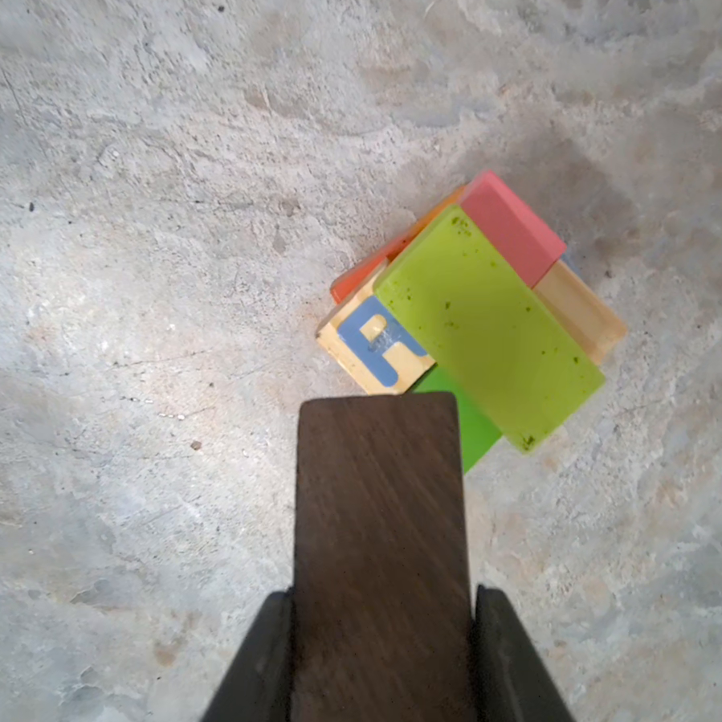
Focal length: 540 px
(1) The lime green slab located at column 452, row 290 length in cm? A rough figure will do. Answer in JSON.
Solution: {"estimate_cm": 6}
(2) What's the range from the camera to the pink block located at column 528, row 243 in cm? A rough figure will do. Answer in JSON.
Solution: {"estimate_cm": 15}
(3) What is the Euclidean distance between the dark brown wedge-shaped block located at column 383, row 597 and the pink block located at column 528, row 243 in cm? A rough figure will do. Answer in JSON.
Solution: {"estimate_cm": 10}
(4) Depth-wise, which is further back, the lime green slab located at column 452, row 290 or the dark brown wedge-shaped block located at column 383, row 597? Answer in JSON.
Solution: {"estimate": "lime green slab"}
(5) Teleop here, how wide is the lime green slab located at column 452, row 290 so I can set the jaws in cm? A rough figure will do. Answer in JSON.
Solution: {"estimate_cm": 3}
